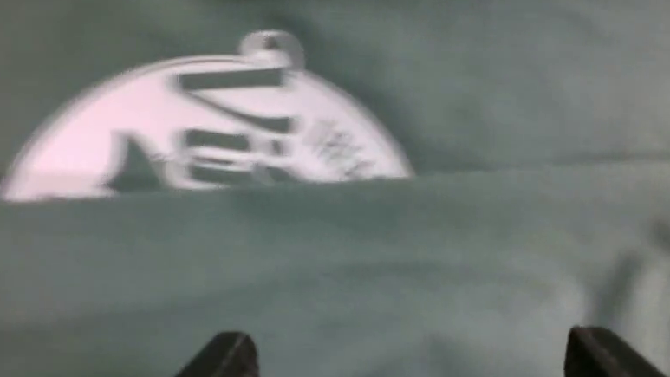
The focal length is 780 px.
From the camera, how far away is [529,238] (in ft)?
0.530

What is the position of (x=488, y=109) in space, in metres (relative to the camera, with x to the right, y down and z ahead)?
(0.031, -0.016, 0.155)

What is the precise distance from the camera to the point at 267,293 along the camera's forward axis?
160mm

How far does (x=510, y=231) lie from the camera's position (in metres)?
0.160

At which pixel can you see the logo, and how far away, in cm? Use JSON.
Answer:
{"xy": [207, 134], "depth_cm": 15.4}

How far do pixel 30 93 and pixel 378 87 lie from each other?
0.212 feet

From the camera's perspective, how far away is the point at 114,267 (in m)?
0.155

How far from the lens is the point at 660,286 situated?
0.166 meters

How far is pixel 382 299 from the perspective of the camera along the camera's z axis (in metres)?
0.163

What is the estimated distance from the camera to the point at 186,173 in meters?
0.154

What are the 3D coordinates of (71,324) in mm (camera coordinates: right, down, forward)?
(-51, 26, 157)

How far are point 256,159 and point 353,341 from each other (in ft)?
0.141

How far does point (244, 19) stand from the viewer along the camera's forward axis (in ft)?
0.493

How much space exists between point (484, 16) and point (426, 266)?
0.052 meters

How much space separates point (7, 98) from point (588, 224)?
4.58 inches
